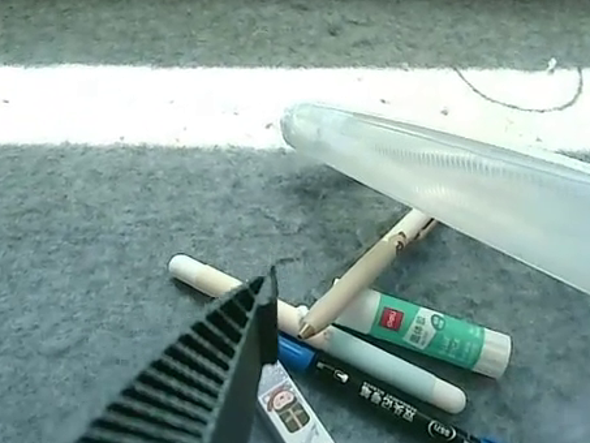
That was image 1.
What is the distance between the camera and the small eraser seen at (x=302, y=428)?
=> approx. 23.0 centimeters
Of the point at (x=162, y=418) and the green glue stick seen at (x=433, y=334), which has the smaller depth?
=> the point at (x=162, y=418)
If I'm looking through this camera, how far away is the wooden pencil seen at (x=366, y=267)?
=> approx. 26.0 centimeters
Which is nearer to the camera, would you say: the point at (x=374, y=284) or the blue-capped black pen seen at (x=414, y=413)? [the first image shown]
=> the blue-capped black pen seen at (x=414, y=413)
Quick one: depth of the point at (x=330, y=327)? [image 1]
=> approx. 26.0 centimeters
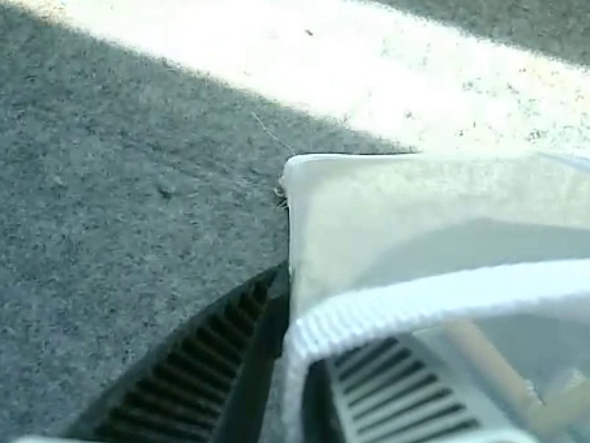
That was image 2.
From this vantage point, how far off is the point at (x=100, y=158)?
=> approx. 29.8 centimeters
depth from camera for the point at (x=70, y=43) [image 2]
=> approx. 31.5 centimeters
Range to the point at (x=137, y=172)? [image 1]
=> approx. 31.0 centimeters
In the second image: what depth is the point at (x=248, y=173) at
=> approx. 29.5 centimeters
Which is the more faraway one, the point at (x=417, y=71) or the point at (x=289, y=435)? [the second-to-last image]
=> the point at (x=417, y=71)
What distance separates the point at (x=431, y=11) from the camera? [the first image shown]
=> approx. 41.9 centimeters
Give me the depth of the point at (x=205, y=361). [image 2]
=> approx. 10.5 centimeters
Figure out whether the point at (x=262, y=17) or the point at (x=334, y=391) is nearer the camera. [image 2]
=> the point at (x=334, y=391)
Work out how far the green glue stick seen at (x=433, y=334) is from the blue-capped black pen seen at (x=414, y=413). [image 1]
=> approx. 3.4 centimeters
